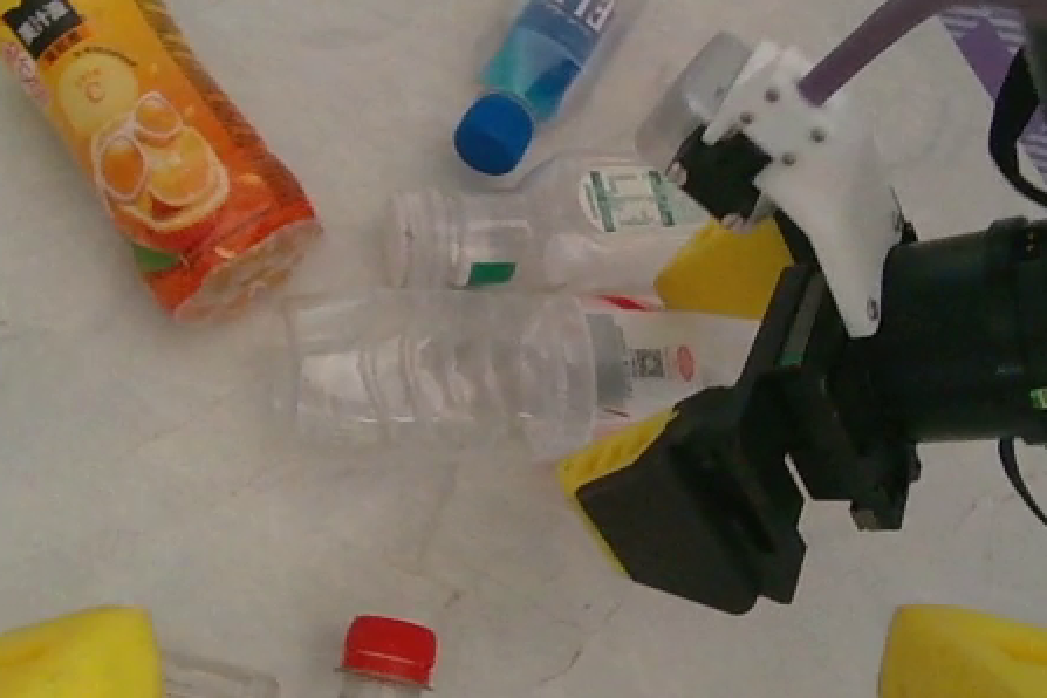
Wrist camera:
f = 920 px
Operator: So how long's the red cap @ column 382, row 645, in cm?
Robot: 2.8 centimetres.
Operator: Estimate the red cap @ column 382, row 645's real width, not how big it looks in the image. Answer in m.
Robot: It's about 0.018 metres across.
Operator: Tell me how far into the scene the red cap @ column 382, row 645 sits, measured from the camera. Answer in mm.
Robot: About 289 millimetres.
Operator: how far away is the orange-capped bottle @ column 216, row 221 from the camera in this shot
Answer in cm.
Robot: The camera is 30.1 centimetres from the orange-capped bottle @ column 216, row 221.
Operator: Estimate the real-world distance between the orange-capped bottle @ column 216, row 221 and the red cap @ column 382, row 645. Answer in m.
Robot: About 0.146 metres.
